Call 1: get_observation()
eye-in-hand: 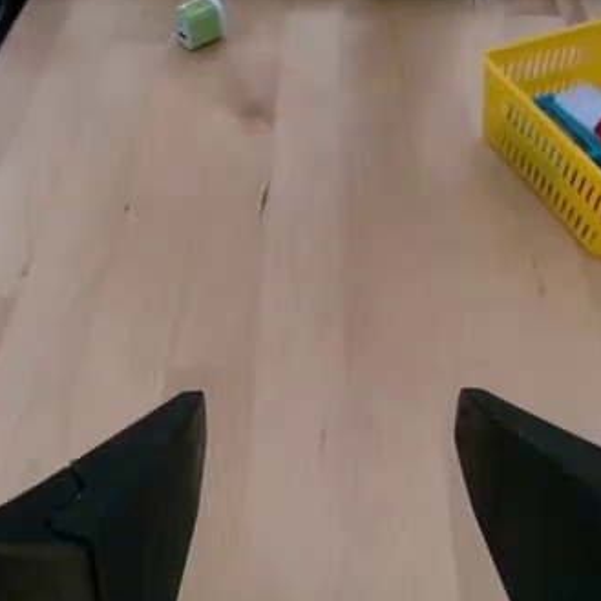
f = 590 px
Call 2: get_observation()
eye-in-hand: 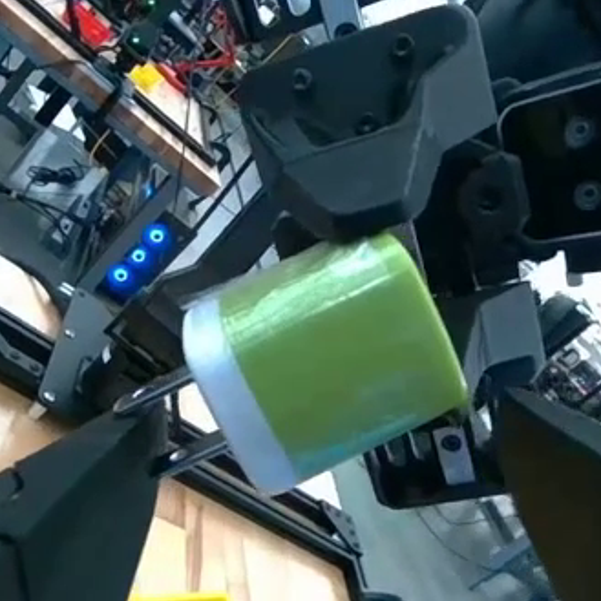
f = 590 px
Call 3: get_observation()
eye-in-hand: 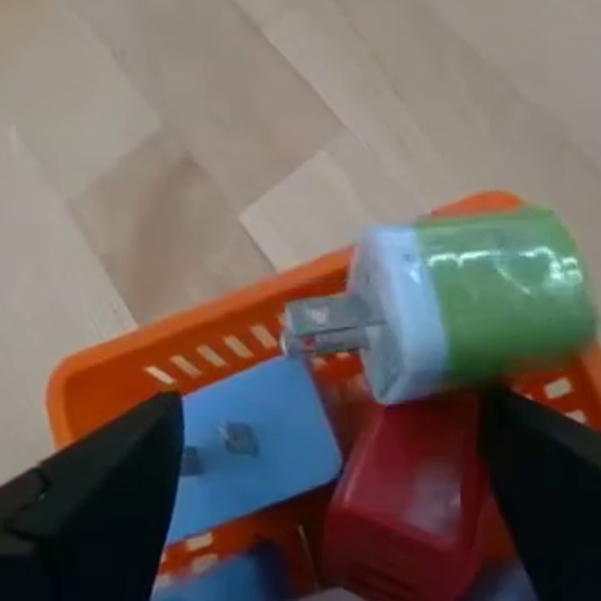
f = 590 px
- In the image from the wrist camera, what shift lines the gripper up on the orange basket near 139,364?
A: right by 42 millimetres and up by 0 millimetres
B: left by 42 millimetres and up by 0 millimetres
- B
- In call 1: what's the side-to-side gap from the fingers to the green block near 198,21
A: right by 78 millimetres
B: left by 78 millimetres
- B
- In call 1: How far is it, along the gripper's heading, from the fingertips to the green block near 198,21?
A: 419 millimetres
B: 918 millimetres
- A
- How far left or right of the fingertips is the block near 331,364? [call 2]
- Left by 3 millimetres.
